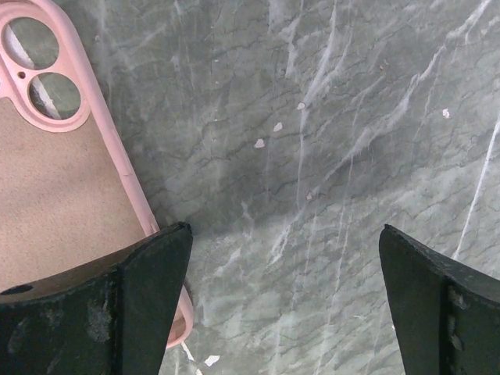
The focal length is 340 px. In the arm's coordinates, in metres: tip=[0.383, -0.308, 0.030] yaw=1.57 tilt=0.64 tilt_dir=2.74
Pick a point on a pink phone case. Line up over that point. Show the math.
Pink phone case: at (60, 211)
Going straight down, the gripper lands at: (276, 217)
Gap right in the picture ≈ -0.089 m
Gap up in the picture ≈ 0.013 m
Picture right, in the arm's axes = (cos(yaw), sin(yaw)) = (cos(1.57), sin(1.57)) = (0.001, 1.000)
Picture up, in the arm's axes = (-sin(yaw), cos(yaw)) = (-1.000, 0.001)
Move = gap right × picture right + gap up × picture up = -0.089 × (0.001, 1.000) + 0.013 × (-1.000, 0.001) = (-0.013, -0.089) m
New position = tip + move = (0.383, -0.308) + (-0.013, -0.089) = (0.370, -0.397) m
Length of the move = √((-0.013)² + (-0.089)²) = 0.090 m
Lined up before moving (within 0.02 m)? 0.090 ≥ 0.02, so no
